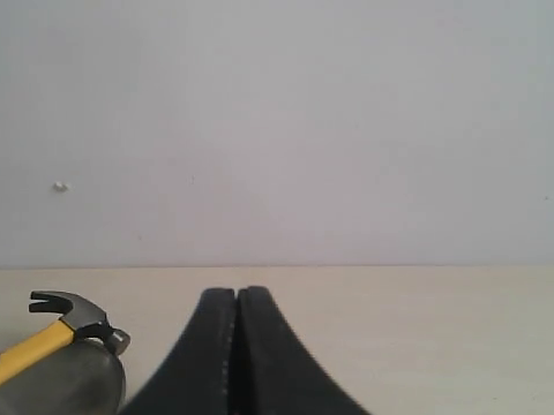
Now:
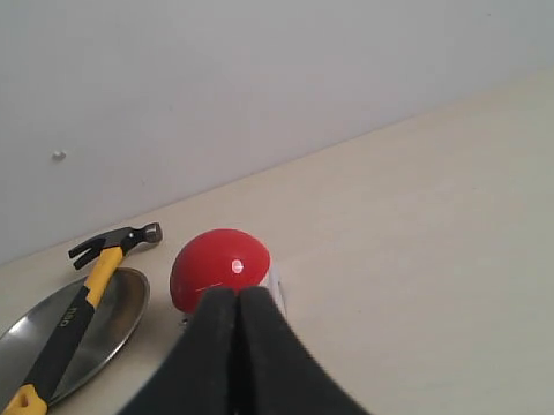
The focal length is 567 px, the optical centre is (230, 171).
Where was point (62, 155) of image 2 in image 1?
[64, 188]
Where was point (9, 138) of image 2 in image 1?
[12, 156]
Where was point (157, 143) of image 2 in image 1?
[167, 208]
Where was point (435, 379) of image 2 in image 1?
out of view
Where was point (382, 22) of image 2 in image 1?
[438, 170]
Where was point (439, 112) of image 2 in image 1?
[466, 271]
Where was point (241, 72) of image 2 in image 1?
[278, 169]
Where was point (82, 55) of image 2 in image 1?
[116, 103]
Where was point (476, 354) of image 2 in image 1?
out of view
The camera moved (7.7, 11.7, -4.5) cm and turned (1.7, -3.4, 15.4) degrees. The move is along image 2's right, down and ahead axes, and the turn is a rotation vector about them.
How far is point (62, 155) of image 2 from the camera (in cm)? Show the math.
Same point in image 1: (64, 188)
Lens distortion: small
Without the rotation = (64, 188) rotated by (-1.7, 3.4, -15.4) degrees = (112, 243)
Shift in y = 243 − 155 = 88 px
Pixels from centre = 243 − 171 = 72 px
Depth = (focal length × move down − pixels from centre × move ahead) / shift = (567 × 11.7 − 72 × (-4.5)) / 88 = (6633.9 − (-324)) / 88 = 6957.9 / 88 = 79.1 cm
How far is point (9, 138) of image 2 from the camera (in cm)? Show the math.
Same point in image 1: (12, 156)
Lens distortion: small
Without the rotation = (12, 156) rotated by (-1.7, 3.4, -15.4) degrees = (55, 226)
Shift in y = 226 − 138 = 88 px
Pixels from centre = 226 − 171 = 55 px
Depth = (focal length × move down − pixels from centre × move ahead) / shift = (567 × 11.7 − 55 × (-4.5)) / 88 = (6633.9 − (-247.5)) / 88 = 6881.4 / 88 = 78.2 cm
